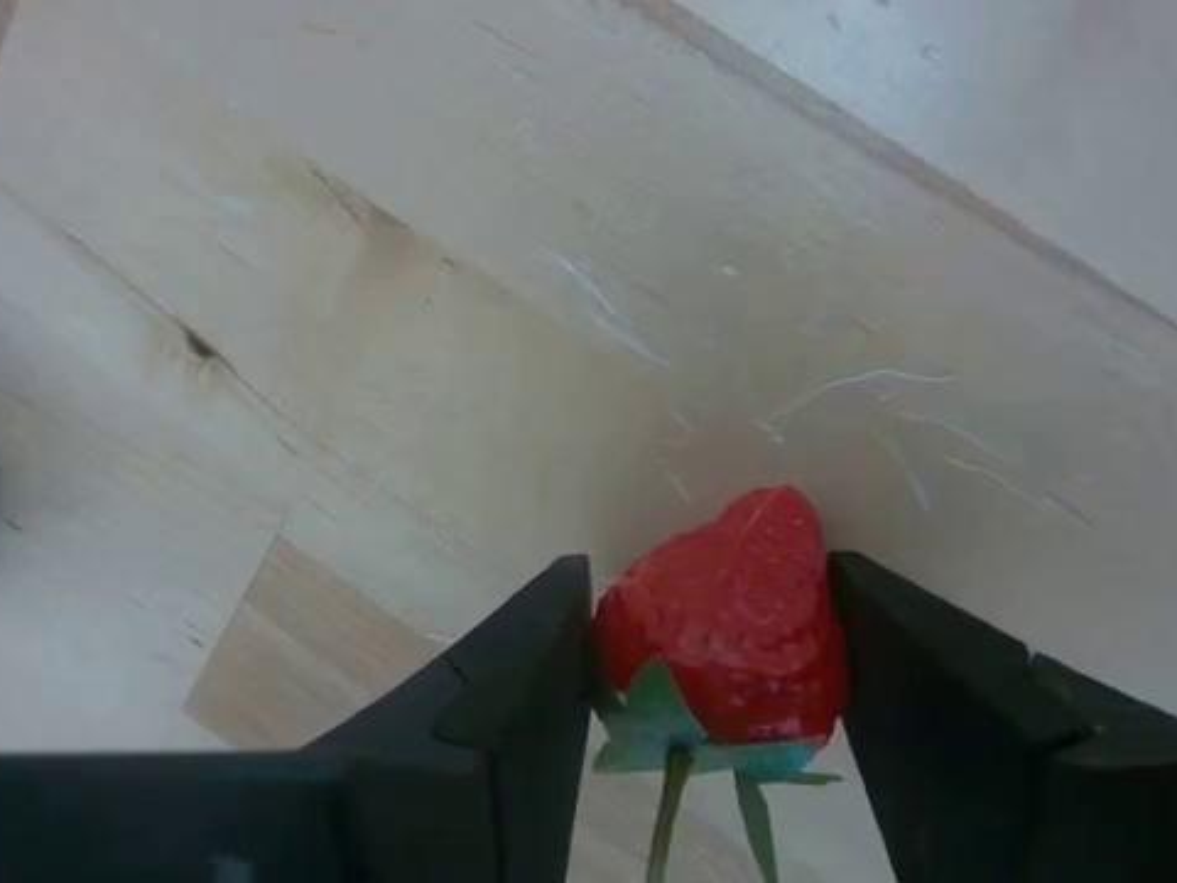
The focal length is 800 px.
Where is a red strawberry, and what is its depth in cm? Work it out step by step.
Position in the image: (722, 614)
Edge pixels: (600, 687), (848, 682)
Apparent span = √((848 - 600)² + (687 - 682)²) = 248 px
Real span ≈ 2.9 cm
Distance = focal length · real span / apparent span = 800 · 2.9 / 248 = 9.4 cm
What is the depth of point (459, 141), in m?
0.11
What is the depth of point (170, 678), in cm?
13.2
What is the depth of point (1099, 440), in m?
0.10
